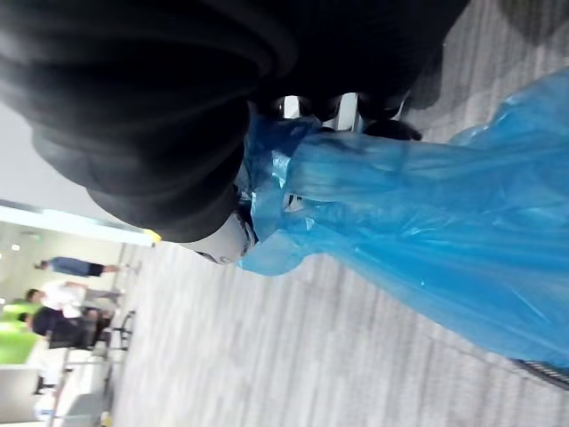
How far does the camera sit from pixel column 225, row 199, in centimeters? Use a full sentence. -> Relative to the camera, pixel column 225, row 199 sits at a depth of 7.1 centimeters.
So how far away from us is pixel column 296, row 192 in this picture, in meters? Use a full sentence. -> From the lens, pixel column 296, row 192 is about 0.096 meters away.
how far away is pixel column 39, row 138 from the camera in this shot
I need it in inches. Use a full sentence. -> The depth of pixel column 39, row 138 is 1.6 inches.
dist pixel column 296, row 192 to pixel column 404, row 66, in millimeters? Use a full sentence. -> The distance separating pixel column 296, row 192 and pixel column 404, row 66 is roughly 47 millimeters.
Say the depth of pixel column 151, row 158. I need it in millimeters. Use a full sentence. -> Pixel column 151, row 158 sits 44 millimeters from the camera.
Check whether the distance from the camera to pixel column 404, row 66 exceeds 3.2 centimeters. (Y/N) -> Y
